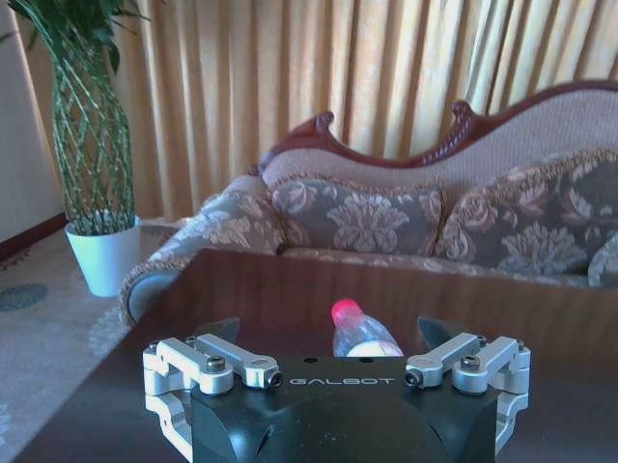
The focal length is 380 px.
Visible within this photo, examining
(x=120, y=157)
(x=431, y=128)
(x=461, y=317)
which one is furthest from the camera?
(x=431, y=128)

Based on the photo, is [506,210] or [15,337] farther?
[15,337]

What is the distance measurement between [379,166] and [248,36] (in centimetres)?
107.1

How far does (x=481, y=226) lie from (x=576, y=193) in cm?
34.9

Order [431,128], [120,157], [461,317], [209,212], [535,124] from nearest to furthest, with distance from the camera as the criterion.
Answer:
[461,317], [209,212], [535,124], [120,157], [431,128]

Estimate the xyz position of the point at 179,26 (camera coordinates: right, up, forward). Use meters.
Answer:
(-0.712, 1.142, 2.045)

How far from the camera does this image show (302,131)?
1.68m

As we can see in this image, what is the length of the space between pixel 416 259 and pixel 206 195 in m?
1.50

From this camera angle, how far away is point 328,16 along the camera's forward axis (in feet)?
6.44

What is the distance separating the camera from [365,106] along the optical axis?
6.870 feet

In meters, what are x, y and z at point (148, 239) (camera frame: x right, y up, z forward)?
(-1.036, -0.019, 2.421)

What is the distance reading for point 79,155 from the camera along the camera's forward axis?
5.256ft

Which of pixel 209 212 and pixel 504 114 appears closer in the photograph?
pixel 209 212

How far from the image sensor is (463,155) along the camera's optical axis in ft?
5.32

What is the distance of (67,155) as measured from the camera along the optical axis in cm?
163.7

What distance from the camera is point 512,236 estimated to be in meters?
1.40

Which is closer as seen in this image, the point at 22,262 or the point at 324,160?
the point at 324,160

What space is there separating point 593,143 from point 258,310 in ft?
5.09

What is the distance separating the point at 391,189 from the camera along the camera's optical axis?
5.096 feet

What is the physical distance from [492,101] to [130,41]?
2021mm

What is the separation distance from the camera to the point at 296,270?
57.3 cm

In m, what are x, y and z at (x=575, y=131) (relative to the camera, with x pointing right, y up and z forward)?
(1.038, 0.414, 1.479)

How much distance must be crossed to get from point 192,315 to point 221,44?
79.09 inches
